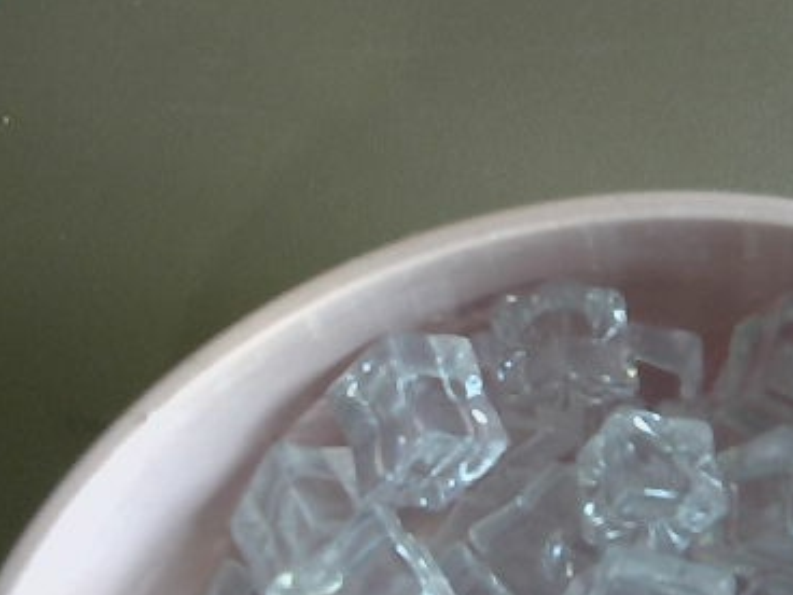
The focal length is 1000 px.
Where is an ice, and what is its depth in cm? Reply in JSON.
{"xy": [416, 412], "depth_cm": 16.9}
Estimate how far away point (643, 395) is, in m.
0.173
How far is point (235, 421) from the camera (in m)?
0.157
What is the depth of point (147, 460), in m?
0.136
